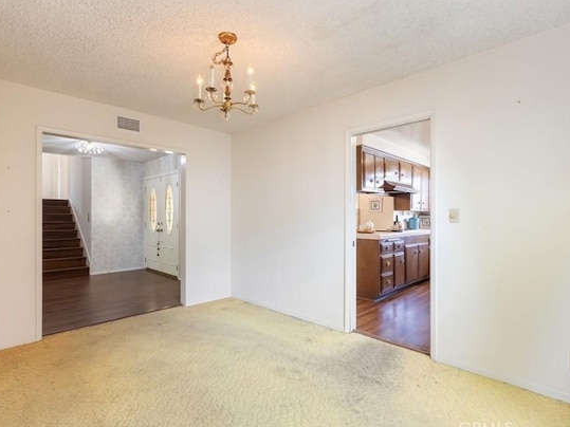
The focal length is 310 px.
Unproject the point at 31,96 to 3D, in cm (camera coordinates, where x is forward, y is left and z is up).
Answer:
(307, 257, 118)

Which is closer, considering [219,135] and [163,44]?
[163,44]

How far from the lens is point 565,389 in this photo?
2193 millimetres

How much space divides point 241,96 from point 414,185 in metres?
4.45

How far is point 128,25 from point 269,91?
1.45 meters

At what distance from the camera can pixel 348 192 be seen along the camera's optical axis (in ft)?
11.2

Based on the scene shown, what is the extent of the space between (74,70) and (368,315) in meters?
4.11

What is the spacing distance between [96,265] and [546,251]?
7.45m

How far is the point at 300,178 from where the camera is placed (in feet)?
12.8

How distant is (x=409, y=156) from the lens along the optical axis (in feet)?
21.3

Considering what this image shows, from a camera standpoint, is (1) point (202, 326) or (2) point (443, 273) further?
(1) point (202, 326)

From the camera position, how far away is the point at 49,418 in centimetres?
192

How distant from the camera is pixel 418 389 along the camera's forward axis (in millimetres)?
2314

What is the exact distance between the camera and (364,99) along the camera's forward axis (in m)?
3.29

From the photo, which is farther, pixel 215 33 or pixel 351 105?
pixel 351 105

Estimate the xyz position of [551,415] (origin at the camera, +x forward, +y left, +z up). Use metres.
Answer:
(2.02, -1.67, -1.27)

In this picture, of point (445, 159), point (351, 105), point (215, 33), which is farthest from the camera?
point (351, 105)

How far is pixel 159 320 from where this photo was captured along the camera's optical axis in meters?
3.72

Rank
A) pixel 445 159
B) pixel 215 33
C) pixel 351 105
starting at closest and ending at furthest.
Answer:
pixel 215 33, pixel 445 159, pixel 351 105

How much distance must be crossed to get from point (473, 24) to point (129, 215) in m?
7.26

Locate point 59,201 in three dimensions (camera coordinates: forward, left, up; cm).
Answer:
(821, 608, 33)

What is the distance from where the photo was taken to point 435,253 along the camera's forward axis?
279cm

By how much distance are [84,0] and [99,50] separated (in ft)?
1.97
